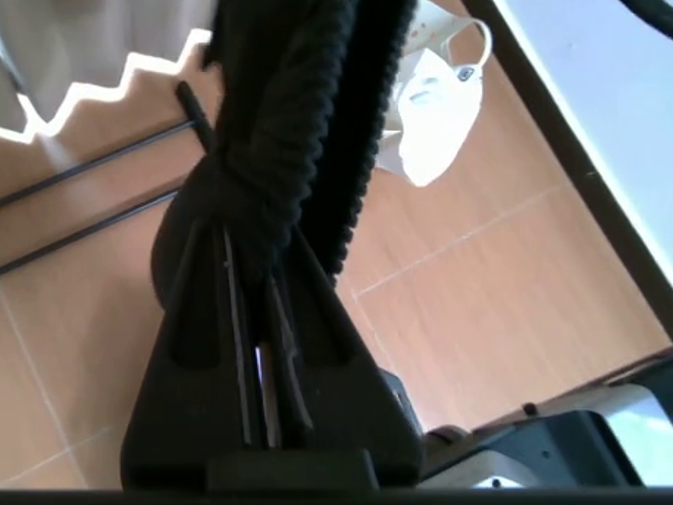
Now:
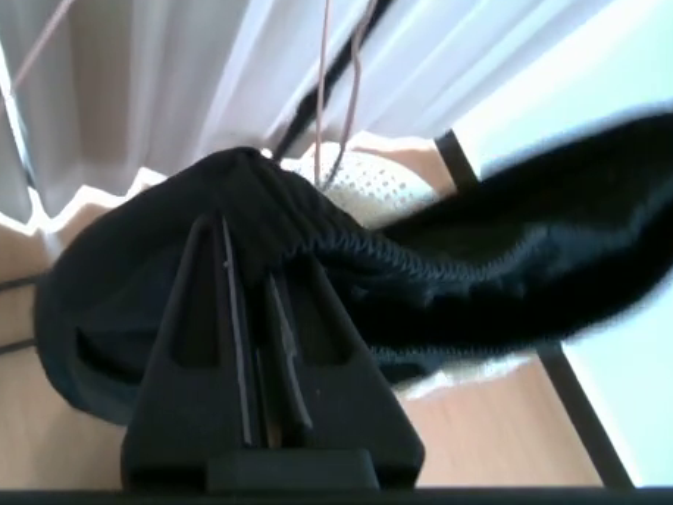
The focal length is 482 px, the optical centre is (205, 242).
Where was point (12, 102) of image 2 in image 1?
out of view
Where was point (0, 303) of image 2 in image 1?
[15, 214]
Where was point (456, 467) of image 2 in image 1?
[495, 306]
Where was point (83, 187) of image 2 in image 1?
[73, 84]
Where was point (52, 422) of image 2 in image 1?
[91, 317]
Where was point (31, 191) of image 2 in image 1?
[20, 96]
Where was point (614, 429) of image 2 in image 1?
[654, 244]
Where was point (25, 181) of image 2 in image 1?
[11, 85]
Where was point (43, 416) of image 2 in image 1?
[81, 313]
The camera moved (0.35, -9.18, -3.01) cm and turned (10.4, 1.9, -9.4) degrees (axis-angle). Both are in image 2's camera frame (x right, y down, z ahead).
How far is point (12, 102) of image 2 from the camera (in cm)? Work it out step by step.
Same point in image 1: out of view, so can't triangulate
Depth by eye ≈ 84.5 cm
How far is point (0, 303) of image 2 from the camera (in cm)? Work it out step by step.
Same point in image 1: (15, 214)
Lens distortion: small
With the camera's turn undone = (15, 214) rotated by (-10.4, -1.9, 9.4) degrees = (-4, 269)
Parallax in y = 269 − 303 = -34 px
Pixels from centre = 269 − 242 = 27 px
Depth = (focal length × move down − pixels from centre × move ahead) / parallax = (482 × (-9.18) − 27 × (-3.01)) / (-34) = (-4424.76 − (-81.27)) / (-34) = -4343.49 / (-34) = 127.7 cm
